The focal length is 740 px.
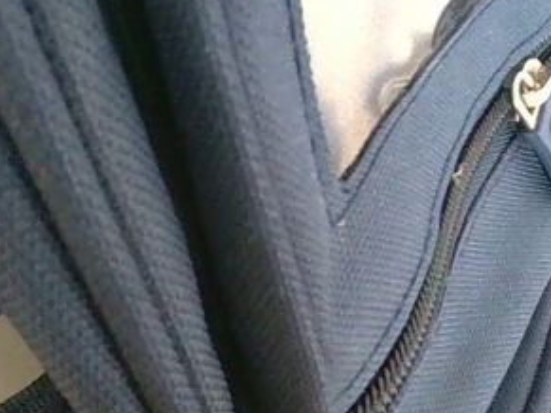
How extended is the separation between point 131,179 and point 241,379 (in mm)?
33

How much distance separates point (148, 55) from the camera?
7.6 cm

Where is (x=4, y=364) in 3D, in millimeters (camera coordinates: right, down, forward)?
(-38, 22, 101)

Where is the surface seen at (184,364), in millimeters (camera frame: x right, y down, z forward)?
(-10, 17, 76)

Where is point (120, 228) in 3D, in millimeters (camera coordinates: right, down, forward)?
(-15, 2, 70)

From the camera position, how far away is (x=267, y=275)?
0.085 m

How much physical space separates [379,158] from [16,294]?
0.112 metres

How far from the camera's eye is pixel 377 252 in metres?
0.166

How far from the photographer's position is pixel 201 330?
79 millimetres

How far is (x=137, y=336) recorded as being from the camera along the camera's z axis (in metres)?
0.072

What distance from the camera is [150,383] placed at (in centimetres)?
7.4

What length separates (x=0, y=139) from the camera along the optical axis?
6.3 centimetres

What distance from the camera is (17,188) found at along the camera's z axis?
0.065 m

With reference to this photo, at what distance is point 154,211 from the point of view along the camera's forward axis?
7.3 cm

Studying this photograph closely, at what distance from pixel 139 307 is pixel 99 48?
2.5cm
